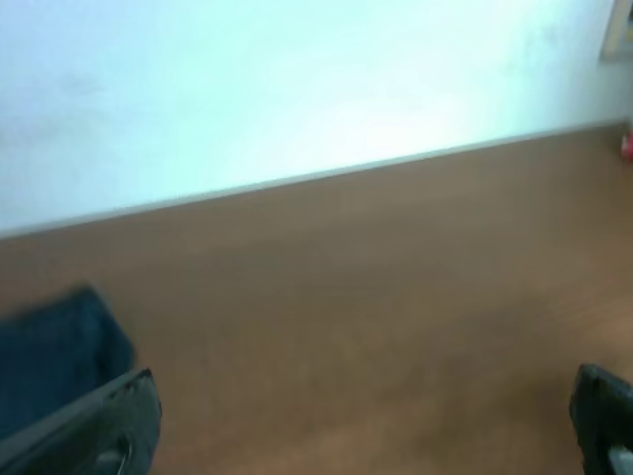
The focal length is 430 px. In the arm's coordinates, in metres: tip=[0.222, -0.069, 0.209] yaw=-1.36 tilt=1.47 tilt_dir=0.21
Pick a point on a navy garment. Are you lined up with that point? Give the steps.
Navy garment: pixel (30, 360)
Where the gripper would land, going straight down: below the image
Gap right in the image ≈ -0.259 m
Gap up in the image ≈ 0.161 m
Image right, in the arm's axes = (cos(yaw), sin(yaw)) = (cos(-1.36), sin(-1.36)) = (0.209, -0.978)
Image up, in the arm's axes = (-sin(yaw), cos(yaw)) = (0.978, 0.209)
Move = gap right · image right + gap up · image up = -0.259 · (0.209, -0.978) + 0.161 · (0.978, 0.209) = (0.103, 0.287) m
Goal = tip + move = (0.222, -0.069) + (0.103, 0.287) = (0.325, 0.218) m
Distance to move = √(0.103² + 0.287²) = 0.305 m
Lined up (within 0.02 m)? 0.305 ≥ 0.02, so no
